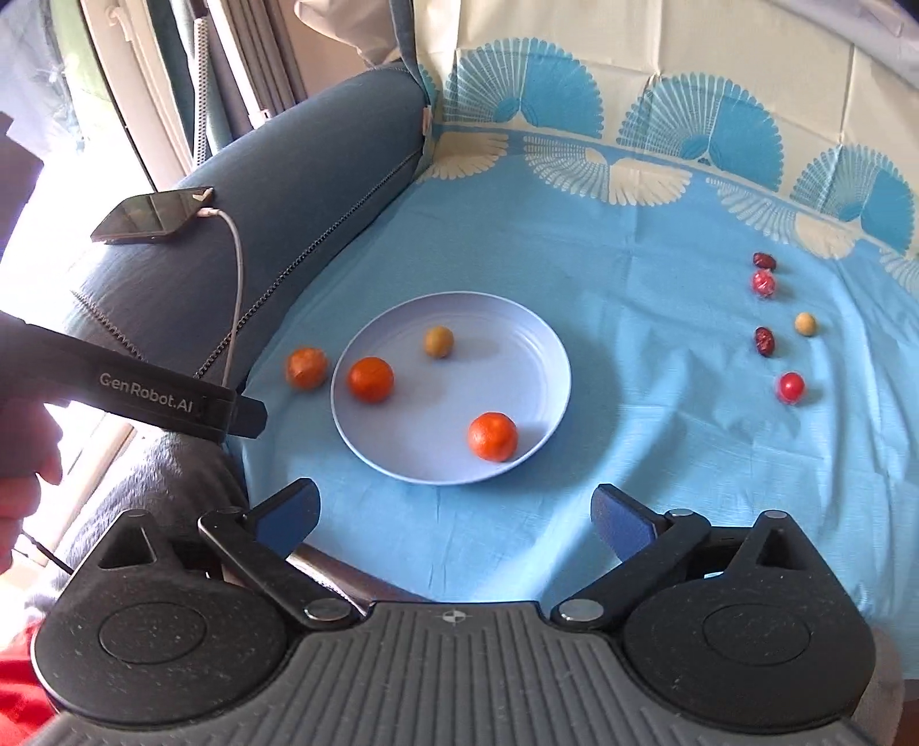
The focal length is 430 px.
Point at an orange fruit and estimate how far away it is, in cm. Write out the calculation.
Position in the image: (493, 431)
Edges: (467, 436), (517, 436)
Apparent size = 517 − 467 = 50 px
Actual size ≈ 3.6 cm
Distance = focal length × actual size / apparent size = 430 × 3.6 / 50 = 31.0 cm
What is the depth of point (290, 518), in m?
0.107
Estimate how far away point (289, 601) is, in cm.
5.9
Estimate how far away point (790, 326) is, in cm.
36.1
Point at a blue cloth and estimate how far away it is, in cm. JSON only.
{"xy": [675, 415], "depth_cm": 31.4}
